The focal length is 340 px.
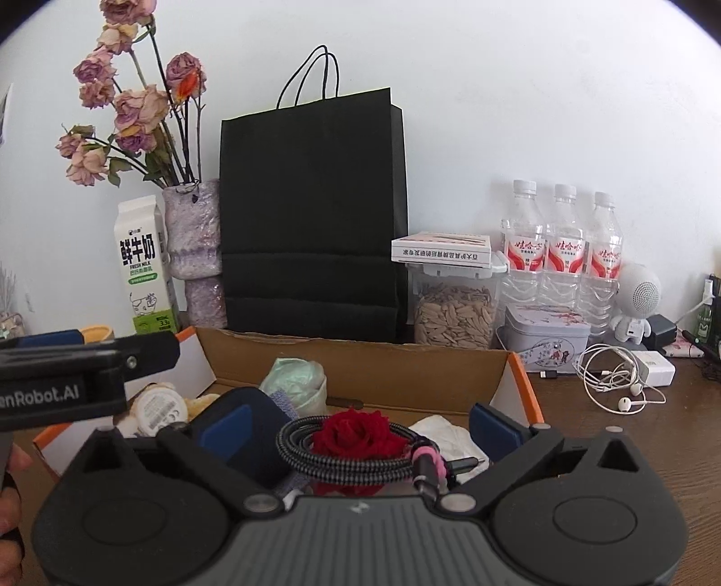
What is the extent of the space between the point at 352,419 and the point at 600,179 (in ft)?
1.599

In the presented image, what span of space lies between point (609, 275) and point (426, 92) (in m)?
0.369

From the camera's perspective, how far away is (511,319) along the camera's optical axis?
1.243 feet

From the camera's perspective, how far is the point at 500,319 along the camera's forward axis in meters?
0.407

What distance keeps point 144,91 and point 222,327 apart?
39.0 centimetres

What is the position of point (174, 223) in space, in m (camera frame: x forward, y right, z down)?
(0.432, -0.282, -0.154)

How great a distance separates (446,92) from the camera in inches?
15.23

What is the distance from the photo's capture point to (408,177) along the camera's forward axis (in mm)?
450

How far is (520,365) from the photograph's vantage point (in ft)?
0.802

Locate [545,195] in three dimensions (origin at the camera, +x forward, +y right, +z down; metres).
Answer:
(0.394, 0.258, -0.182)

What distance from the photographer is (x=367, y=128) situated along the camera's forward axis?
334 mm

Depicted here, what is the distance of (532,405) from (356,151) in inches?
12.55

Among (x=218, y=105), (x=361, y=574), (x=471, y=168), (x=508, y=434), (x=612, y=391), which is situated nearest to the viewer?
(x=361, y=574)

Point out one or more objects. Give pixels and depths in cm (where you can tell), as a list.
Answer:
- open cardboard box (361, 356): 30.0 cm
- coiled braided cable (360, 466)
- tin (543, 336): 35.0 cm
- white round container (160, 408): 20.2 cm
- dark blue pouch (253, 424)

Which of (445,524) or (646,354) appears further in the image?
(646,354)

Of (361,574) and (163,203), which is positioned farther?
(163,203)

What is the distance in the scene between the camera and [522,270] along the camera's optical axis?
40.7cm

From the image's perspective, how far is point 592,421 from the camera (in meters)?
0.269
